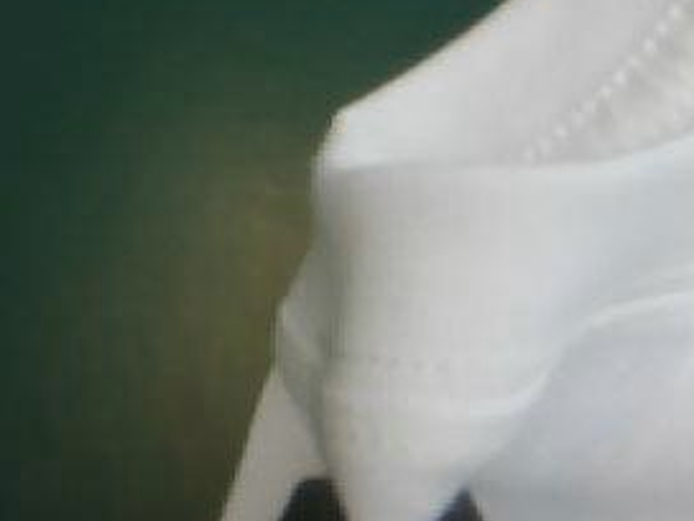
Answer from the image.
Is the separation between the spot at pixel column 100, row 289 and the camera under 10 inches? Yes.
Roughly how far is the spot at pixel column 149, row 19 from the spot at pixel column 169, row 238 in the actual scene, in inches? 1.1 inches.
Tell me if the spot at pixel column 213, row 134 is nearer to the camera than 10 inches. Yes.
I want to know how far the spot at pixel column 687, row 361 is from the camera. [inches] 5.3 inches.
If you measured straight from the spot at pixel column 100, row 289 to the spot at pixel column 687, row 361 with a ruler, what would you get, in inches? 2.8 inches.
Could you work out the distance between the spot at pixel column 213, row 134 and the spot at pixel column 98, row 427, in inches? 1.5 inches.
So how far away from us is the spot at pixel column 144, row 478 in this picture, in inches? 6.0 inches.
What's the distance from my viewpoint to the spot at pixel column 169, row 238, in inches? 6.0 inches.
